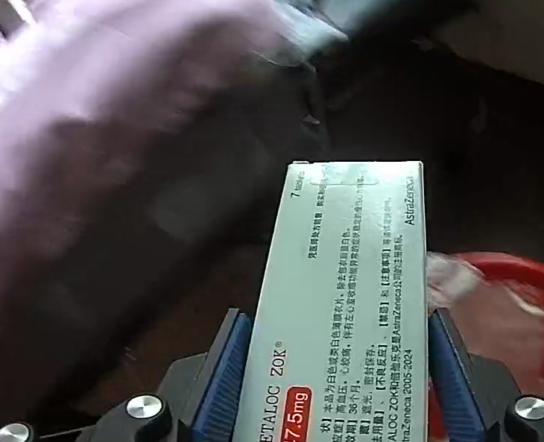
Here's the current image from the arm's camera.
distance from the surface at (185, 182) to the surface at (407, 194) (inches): 6.5
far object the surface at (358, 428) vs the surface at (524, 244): surface at (524, 244)
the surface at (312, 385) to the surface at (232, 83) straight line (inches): 7.4
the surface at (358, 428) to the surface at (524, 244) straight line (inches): 36.2
